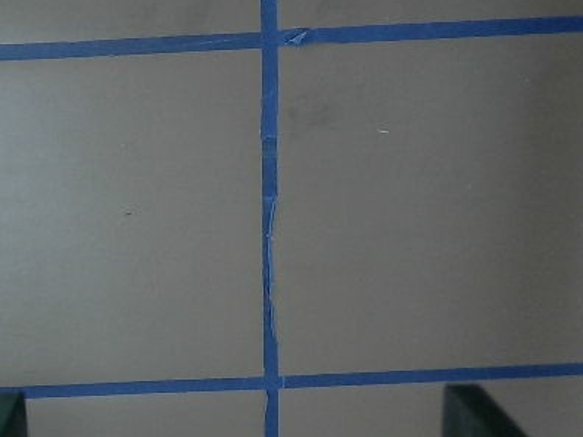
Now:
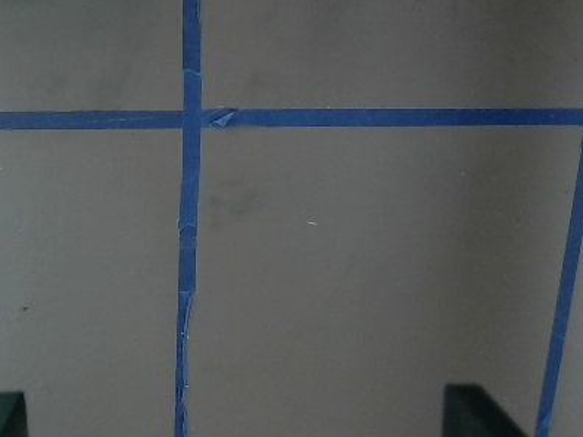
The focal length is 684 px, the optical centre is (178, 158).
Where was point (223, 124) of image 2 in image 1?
[297, 42]
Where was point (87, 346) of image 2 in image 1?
[183, 248]
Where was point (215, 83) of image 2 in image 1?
[289, 5]
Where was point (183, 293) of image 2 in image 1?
[266, 199]
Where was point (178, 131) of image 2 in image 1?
[258, 51]
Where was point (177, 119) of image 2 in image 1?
[256, 40]
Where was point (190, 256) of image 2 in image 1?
[272, 165]
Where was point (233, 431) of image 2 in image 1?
[316, 326]
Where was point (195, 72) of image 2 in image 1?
out of view
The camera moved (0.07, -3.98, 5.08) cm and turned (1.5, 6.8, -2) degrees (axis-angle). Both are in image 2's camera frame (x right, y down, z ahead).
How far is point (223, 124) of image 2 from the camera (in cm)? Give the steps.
Same point in image 1: (297, 42)
Lens distortion: small
Corrected for the turn = (297, 42) rotated by (-1.5, -6.8, 2) degrees = (218, 65)
Disparity in y = 65 - 124 = -59 px
Pixels from centre = 65 - 158 = -93 px
Depth = (focal length * move down - pixels from centre * move ahead) / disparity = (684 * (-3.98) - (-93) * 5.08) / (-59) = (-2722.32 - (-472.44)) / (-59) = -2249.88 / (-59) = 38.1 cm
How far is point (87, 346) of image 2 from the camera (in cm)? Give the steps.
Same point in image 1: (183, 248)
Lens distortion: small
Corrected for the turn = (183, 248) rotated by (-1.5, -6.8, 2) degrees = (98, 266)
Disparity in y = 266 - 346 = -80 px
Pixels from centre = 266 - 158 = 108 px
Depth = (focal length * move down - pixels from centre * move ahead) / disparity = (684 * (-3.98) - 108 * 5.08) / (-80) = (-2722.32 - 548.64) / (-80) = -3270.96 / (-80) = 40.9 cm
